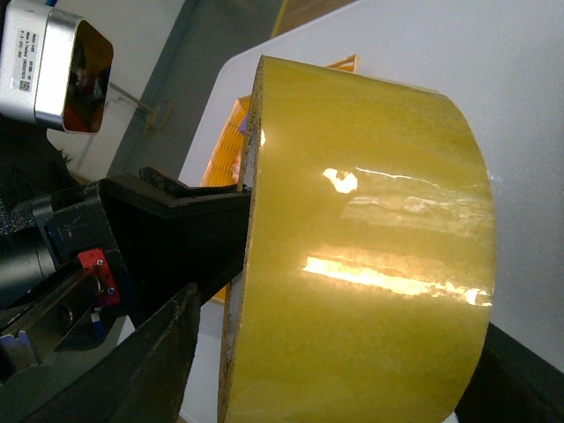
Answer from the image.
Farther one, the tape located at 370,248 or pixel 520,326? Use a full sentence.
As for the tape located at 370,248 and pixel 520,326, the farther away is pixel 520,326.
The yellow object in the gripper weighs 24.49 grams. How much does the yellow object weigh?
The yellow object weighs 24.49 grams.
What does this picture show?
It shows a close-up of a glossy yellow object at a black gripper, above a pale surface with a yellow-orange container behind it.
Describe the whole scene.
A large, shiny yellow object fills the middle of the view, close to the camera and next to black gripper parts. Behind it are a pale tabletop and part of a yellow-orange basket or bin. A silver device with a dark glossy front is in the upper left corner, with a grey floor beyond.
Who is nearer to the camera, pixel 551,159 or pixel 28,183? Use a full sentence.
For pixel 551,159 versus pixel 28,183, closer to the camera is pixel 28,183.
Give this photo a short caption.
Shiny yellow object in a black gripper
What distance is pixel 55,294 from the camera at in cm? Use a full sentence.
Seen from the camera, pixel 55,294 lies at a depth of 8.9 cm.
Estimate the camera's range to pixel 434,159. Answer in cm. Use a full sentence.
In camera coordinates, pixel 434,159 has a depth of 7.2 cm.
